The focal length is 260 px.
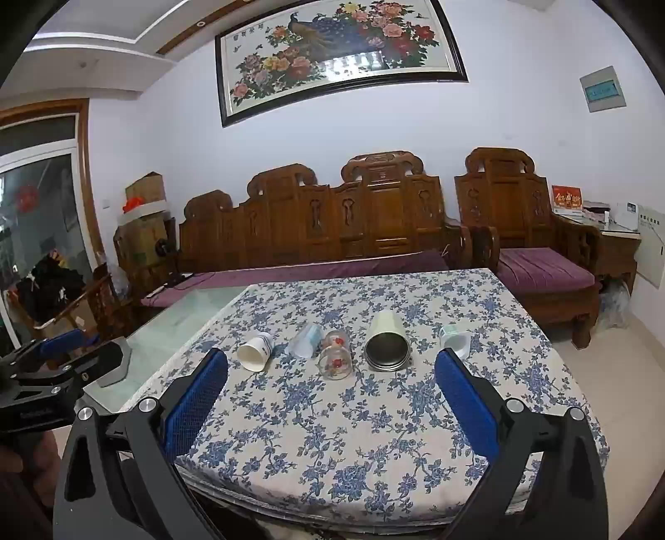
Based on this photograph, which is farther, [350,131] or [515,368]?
[350,131]

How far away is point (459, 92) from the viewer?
1187 millimetres

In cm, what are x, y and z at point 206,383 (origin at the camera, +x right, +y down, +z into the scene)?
(-5.1, 4.2, 8.9)

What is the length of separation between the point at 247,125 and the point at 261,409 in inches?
74.70

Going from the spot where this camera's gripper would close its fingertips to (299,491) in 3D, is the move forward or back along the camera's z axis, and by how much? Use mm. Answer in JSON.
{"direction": "forward", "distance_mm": 133}

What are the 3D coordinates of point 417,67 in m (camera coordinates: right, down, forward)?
(0.568, -1.402, 1.182)

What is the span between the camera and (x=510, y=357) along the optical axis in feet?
1.38

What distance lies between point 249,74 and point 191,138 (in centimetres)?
74.9

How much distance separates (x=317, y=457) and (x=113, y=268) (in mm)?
2124

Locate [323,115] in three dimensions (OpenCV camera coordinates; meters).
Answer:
(-0.053, -1.107, 1.469)

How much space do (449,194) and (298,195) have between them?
1.00 m

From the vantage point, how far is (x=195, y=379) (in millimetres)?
85

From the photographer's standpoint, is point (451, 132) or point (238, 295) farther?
point (451, 132)

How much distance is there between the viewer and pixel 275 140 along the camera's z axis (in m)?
1.60

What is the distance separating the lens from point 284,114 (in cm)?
151.6

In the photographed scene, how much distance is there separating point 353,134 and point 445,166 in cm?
63.3

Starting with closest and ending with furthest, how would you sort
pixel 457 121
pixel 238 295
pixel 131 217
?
pixel 238 295 < pixel 457 121 < pixel 131 217

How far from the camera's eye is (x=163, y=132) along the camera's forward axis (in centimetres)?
173.9

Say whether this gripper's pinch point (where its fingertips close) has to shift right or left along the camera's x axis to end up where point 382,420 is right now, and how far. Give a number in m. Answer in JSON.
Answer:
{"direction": "right", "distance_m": 0.083}

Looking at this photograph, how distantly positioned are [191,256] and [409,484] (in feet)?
7.32

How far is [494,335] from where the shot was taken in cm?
49.8

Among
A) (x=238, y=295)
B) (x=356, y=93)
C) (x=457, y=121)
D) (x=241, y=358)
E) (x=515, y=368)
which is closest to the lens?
(x=515, y=368)

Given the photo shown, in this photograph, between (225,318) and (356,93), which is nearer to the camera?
(225,318)

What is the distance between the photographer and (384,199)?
4.978 feet

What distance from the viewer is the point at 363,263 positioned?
1473mm

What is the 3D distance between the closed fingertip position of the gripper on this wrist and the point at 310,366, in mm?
435

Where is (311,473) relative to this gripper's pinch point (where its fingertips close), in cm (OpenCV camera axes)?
(-3.0, 24.1, 16.1)
